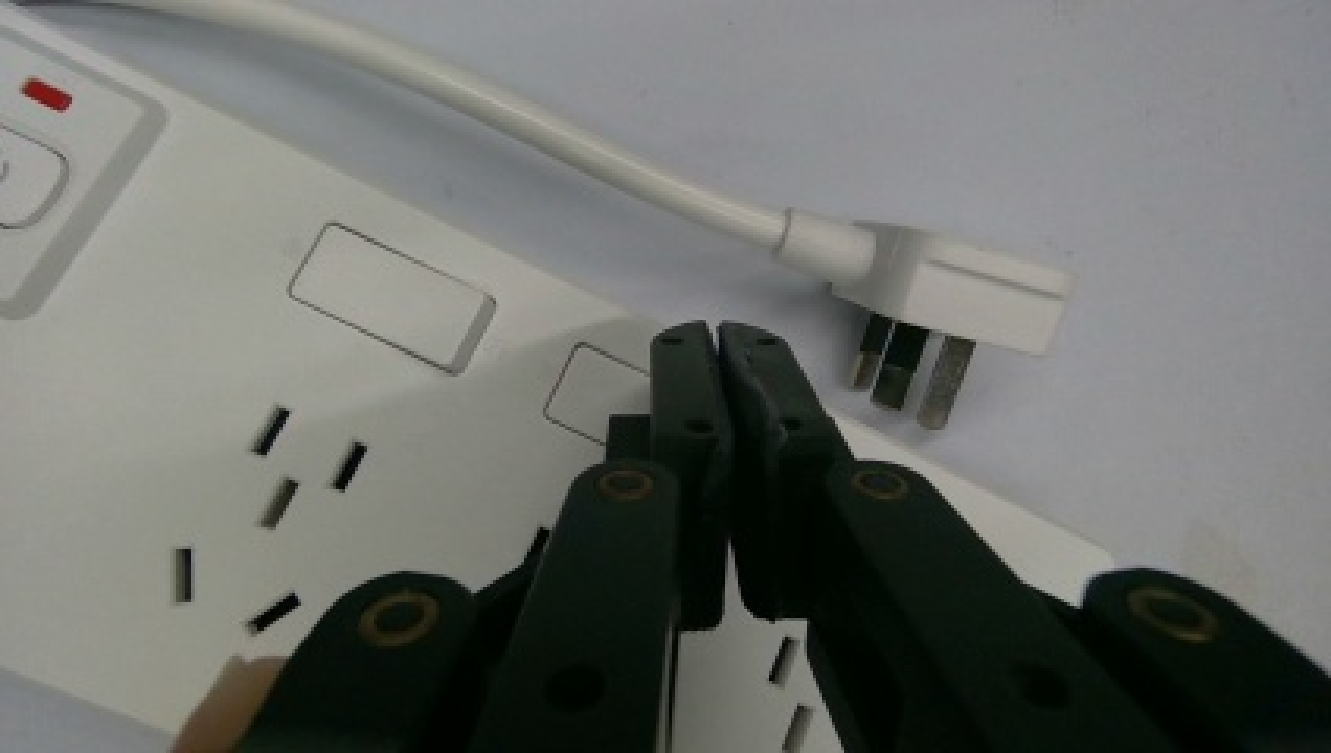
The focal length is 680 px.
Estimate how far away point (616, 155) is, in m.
0.12
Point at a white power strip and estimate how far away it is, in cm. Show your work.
Pixel: (312, 396)
Edges: (82, 697), (340, 174)
Size in the image = √((340 − 82)² + (697 − 174)²) = 583 px
Real size ≈ 8.4 cm
Depth = focal length × real size / size in the image = 680 × 8.4 / 583 = 9.8 cm
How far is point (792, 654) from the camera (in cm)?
11.2
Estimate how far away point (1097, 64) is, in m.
0.17
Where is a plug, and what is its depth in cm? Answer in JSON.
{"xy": [940, 287], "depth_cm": 11.7}
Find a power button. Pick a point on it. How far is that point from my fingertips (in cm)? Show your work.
Where the fingertips would meet: at (727, 416), depth ≈ 11.2 cm
Power button: at (36, 167), depth ≈ 9.9 cm
Ahead = object depth − fingertip depth = 9.9 − 11.2 = -1.3 cm
Right of the fingertips ≈ -10.3 cm
Down from the fingertips ≈ -3.7 cm
Straight-line distance = √(ahead² + right² + down²) = √((-1.3)² + (-10.3)² + (-3.7)²) = 11.0 cm
